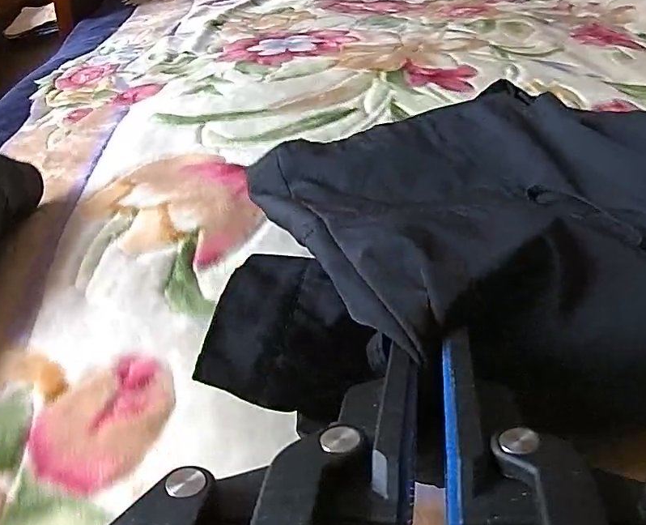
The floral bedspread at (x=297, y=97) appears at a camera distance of 0.495 metres.
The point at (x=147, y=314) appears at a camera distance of 0.264 metres.
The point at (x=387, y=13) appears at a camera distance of 0.825 metres.
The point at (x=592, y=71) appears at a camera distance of 0.542 metres.
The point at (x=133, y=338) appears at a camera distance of 0.248 metres.
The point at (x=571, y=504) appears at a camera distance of 0.057 metres.
